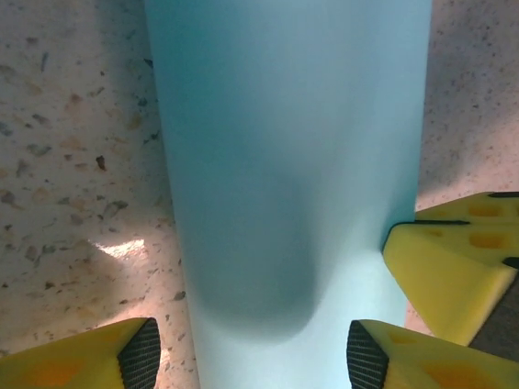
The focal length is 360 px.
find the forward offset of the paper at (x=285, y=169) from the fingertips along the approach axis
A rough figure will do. ~0.02 m
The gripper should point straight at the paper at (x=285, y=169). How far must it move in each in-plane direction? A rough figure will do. right by 0.01 m; up by 0.04 m
